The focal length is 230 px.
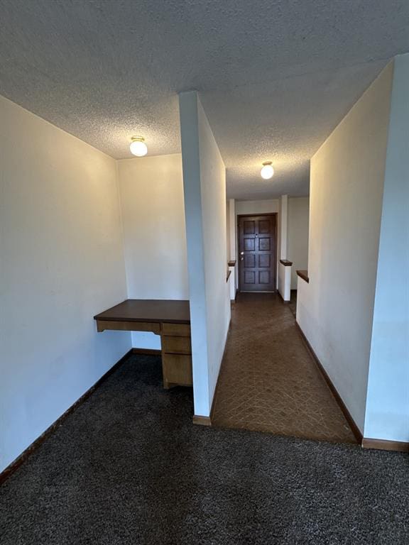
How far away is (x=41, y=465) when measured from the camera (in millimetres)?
1560

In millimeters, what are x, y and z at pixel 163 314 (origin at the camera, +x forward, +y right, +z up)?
(2287, -405, -419)

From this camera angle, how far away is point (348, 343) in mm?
1831

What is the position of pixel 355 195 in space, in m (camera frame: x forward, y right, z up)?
(1.71, 1.12, 0.57)

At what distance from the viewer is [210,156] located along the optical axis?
6.72 feet

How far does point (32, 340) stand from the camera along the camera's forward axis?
1690mm

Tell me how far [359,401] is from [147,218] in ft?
8.64

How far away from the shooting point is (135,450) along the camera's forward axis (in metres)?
1.63

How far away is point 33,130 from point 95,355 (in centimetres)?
203

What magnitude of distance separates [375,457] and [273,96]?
8.27 feet

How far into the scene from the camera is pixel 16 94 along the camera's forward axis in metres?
1.48

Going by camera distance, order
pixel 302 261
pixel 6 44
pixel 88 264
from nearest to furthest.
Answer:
pixel 6 44 < pixel 88 264 < pixel 302 261

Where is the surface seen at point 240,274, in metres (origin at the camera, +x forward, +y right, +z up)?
(6.38, 0.99, -0.07)

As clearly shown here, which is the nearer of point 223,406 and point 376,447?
point 376,447

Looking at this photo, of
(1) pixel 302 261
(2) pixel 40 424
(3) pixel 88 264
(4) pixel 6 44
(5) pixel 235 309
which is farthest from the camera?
(1) pixel 302 261

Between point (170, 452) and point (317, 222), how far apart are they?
266cm

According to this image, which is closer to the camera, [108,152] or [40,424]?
[40,424]

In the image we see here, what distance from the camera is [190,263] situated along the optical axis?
167 cm

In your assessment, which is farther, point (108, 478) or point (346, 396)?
point (346, 396)

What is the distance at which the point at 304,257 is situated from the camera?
19.3 ft

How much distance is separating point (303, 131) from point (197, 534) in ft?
9.73

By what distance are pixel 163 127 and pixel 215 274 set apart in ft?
4.56

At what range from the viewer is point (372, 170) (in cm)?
147
